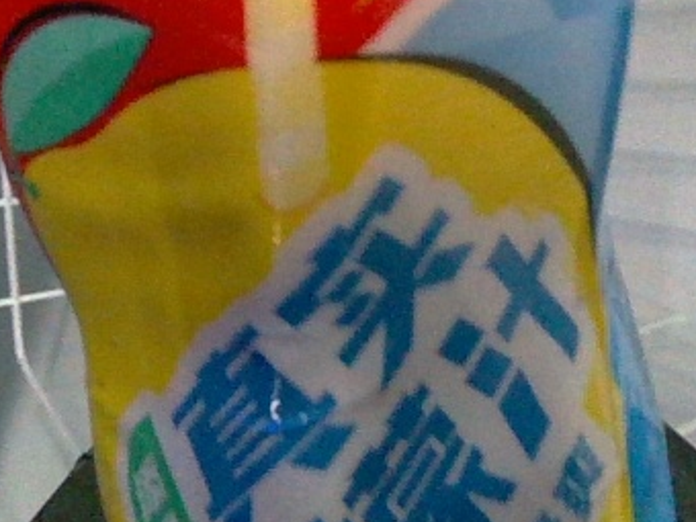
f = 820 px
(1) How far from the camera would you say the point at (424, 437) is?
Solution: About 6.4 centimetres
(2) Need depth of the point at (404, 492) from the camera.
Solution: About 6.4 centimetres
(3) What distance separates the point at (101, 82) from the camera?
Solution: About 6.0 centimetres
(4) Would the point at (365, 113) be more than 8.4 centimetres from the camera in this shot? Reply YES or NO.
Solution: NO
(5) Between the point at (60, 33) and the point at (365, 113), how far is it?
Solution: About 2.4 centimetres
